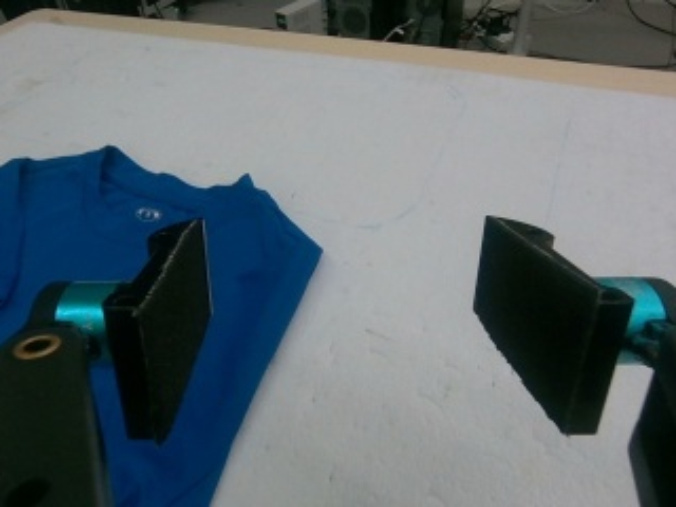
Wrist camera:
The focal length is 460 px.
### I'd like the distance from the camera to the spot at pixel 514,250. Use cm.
9.7 cm

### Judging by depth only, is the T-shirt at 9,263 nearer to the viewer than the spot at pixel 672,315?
No

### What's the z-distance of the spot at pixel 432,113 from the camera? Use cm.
35.1 cm

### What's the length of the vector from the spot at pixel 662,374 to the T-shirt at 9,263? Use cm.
31.9 cm

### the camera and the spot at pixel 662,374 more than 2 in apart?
Yes

